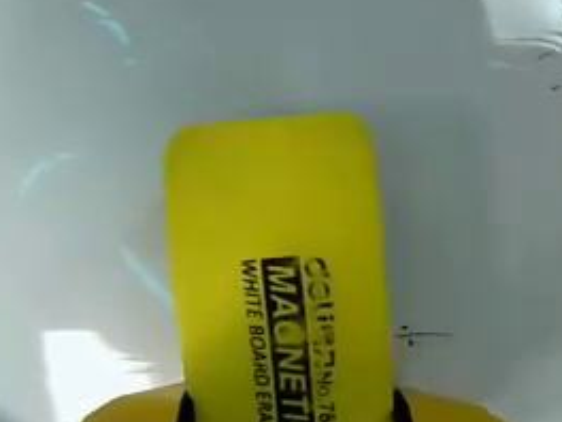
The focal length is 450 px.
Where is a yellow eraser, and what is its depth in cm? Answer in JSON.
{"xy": [271, 199], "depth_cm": 9.7}
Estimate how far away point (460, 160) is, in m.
0.128
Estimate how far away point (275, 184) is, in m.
0.098
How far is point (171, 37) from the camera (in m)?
0.133
